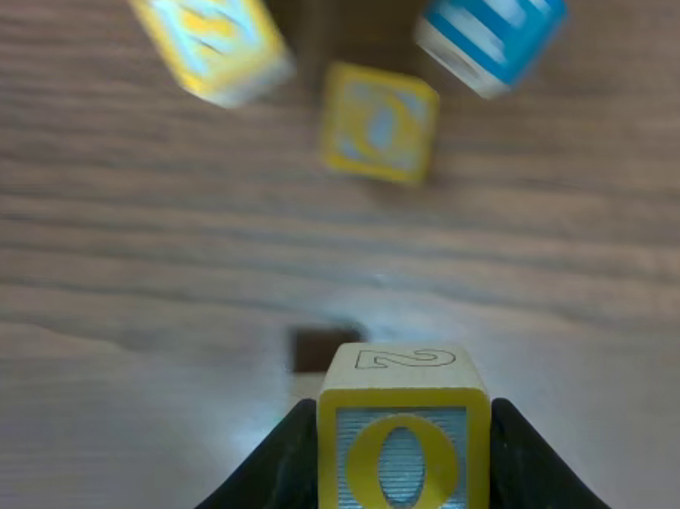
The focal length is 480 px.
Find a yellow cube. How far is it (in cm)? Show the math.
Location: (380, 101)
Opposite edges: (368, 175), (386, 73)
Apparent span = sqrt((386 - 368)^2 + (175 - 73)^2) = 104 px
Real span: about 3.0 cm
Distance = focal length * real span / apparent span = 480 * 3.0 / 104 = 13.8 cm
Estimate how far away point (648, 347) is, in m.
0.200
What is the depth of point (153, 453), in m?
0.196
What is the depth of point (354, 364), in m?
0.092
